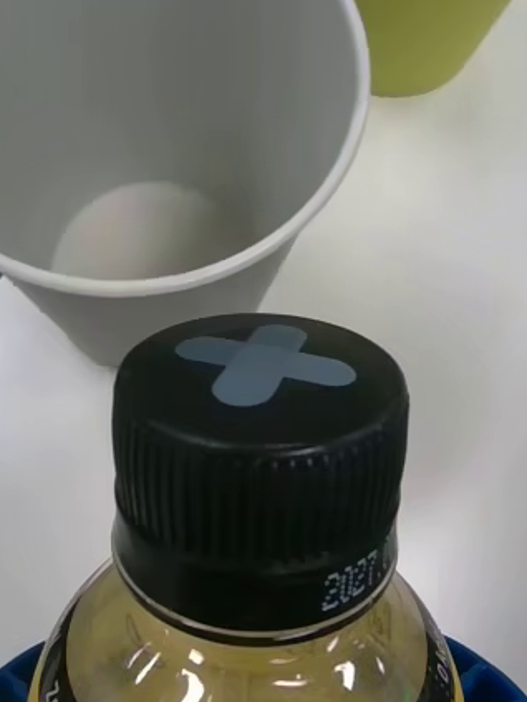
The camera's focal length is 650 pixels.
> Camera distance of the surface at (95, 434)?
roughly 46.0 cm
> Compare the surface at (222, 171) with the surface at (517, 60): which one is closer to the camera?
the surface at (222, 171)
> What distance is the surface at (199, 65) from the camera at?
roughly 40.6 cm
